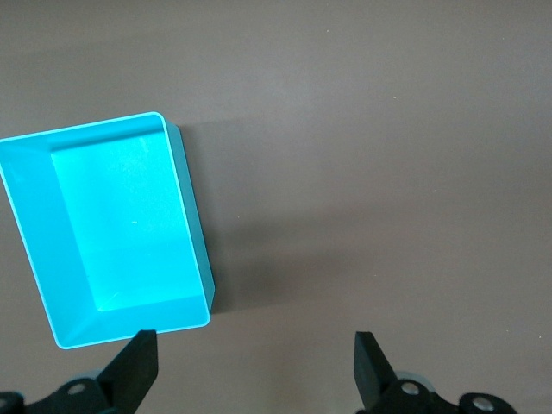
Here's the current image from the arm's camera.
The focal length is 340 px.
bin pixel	(194, 225)
